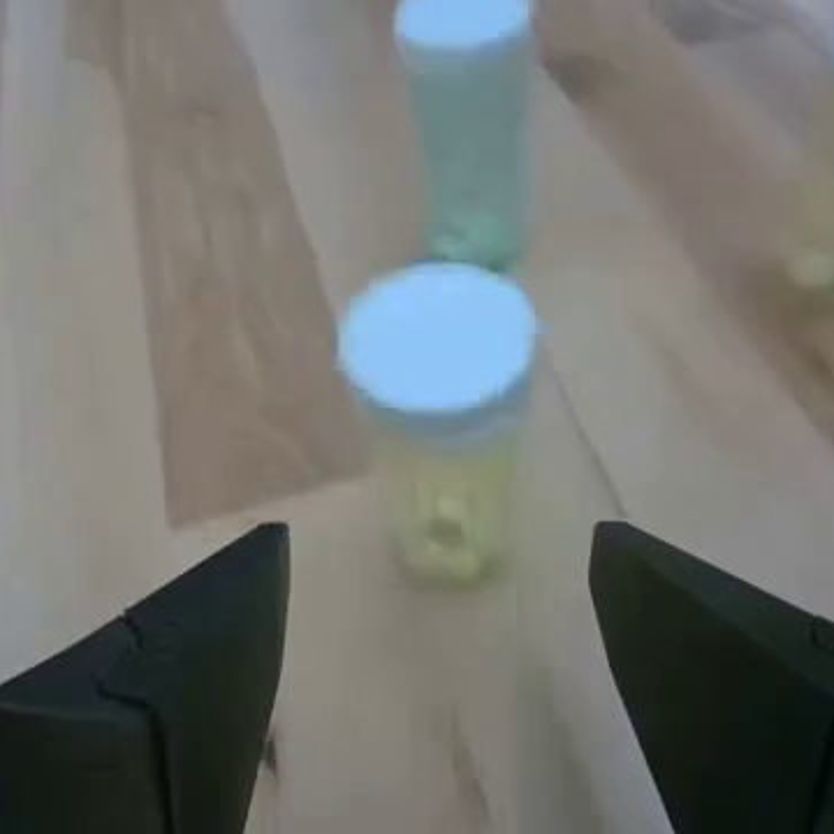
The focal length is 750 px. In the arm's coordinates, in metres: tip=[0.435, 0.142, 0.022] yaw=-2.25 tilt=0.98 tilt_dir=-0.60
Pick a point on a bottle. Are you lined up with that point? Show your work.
Bottle: at (439, 334)
Where the gripper would land if lowered straight down: (451, 632)
Error right in the picture ≈ 0.002 m
Error up in the picture ≈ 0.018 m
Picture right, in the arm's axes = (cos(yaw), sin(yaw)) = (cos(-2.25), sin(-2.25)) = (-0.628, -0.778)
Picture up, in the arm's axes = (-sin(yaw), cos(yaw)) = (0.778, -0.628)
Move = error right · picture right + error up · picture up = 0.002 · (-0.628, -0.778) + 0.018 · (0.778, -0.628) = (0.013, -0.013) m
New position = tip + move = (0.435, 0.142) + (0.013, -0.013) = (0.448, 0.129) m
Length of the move = √(0.013² + (-0.013)²) = 0.018 m
Lined up (within 0.02 m)? 0.018 < 0.02, so yes
